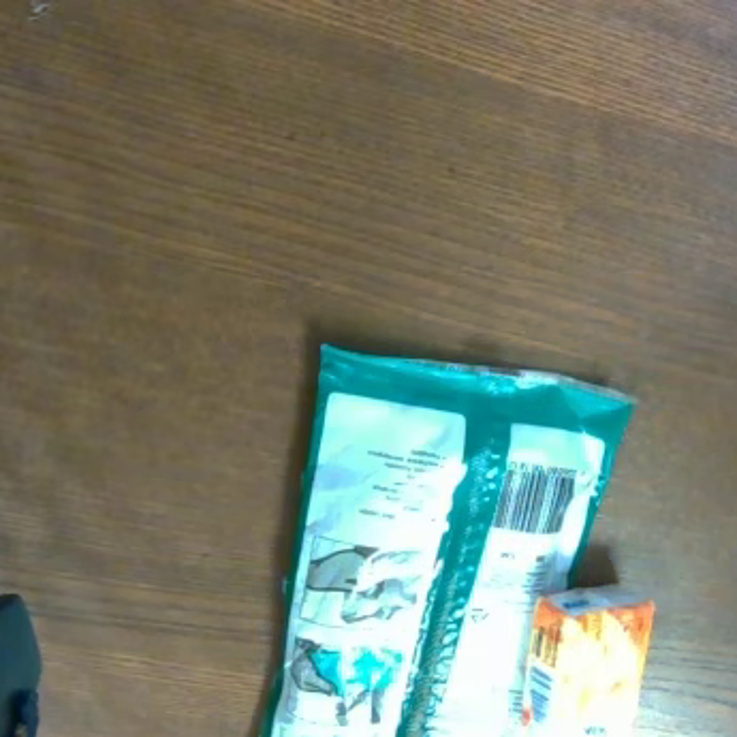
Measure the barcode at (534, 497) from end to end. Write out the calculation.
Physical span ≈ 3.0 cm
Edge pixels: (530, 532), (539, 467)
Apparent span = √((539 − 530)² + (532 − 467)²) = 66 px
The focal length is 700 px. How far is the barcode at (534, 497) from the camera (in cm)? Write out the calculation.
Depth = focal length × physical span / apparent span = 700 × 3.0 / 66 = 31.8 cm
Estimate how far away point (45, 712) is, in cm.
31.3
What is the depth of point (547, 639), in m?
0.312
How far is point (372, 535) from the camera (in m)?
0.297
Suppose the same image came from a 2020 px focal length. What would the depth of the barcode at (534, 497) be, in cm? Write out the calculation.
Depth = focal length × physical span / apparent span = 2020 × 3.0 / 66 = 91.8 cm
